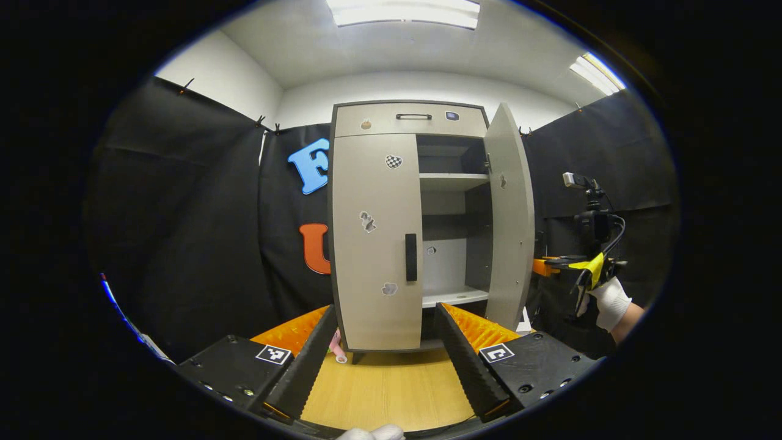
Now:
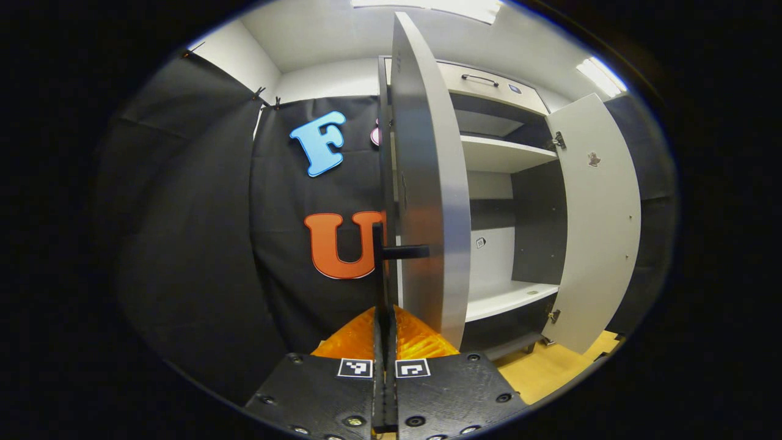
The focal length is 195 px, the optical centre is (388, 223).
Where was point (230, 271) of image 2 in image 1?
[243, 264]
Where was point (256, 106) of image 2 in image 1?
[260, 132]
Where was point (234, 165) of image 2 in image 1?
[246, 186]
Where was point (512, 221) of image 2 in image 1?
[465, 233]
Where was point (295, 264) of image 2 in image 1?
[293, 261]
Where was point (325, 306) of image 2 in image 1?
[313, 293]
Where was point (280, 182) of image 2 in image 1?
[281, 198]
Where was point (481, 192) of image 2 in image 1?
[431, 209]
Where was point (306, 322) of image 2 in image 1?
[299, 306]
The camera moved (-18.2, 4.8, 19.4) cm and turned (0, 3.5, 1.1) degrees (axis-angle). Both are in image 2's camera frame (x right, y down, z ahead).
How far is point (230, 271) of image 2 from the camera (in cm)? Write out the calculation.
Same point in image 1: (243, 264)
Lens distortion: too large to triangulate
Depth ≈ 49.4 cm
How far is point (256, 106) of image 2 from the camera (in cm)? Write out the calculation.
Same point in image 1: (260, 132)
Lens distortion: too large to triangulate
Depth ≈ 56.8 cm
